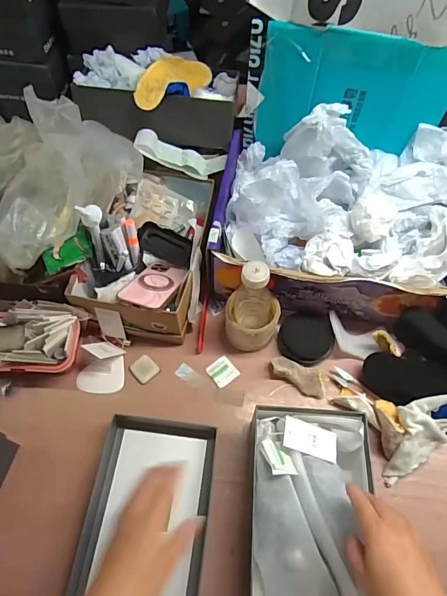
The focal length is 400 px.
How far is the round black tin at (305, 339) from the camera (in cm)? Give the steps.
Edge pixels: (276, 340), (334, 340)
True size ≈ 10.0 cm
Apparent size = 334 - 276 = 58 px
Distance = focal length × true size / apparent size = 400 × 10.0 / 58 = 69.0 cm
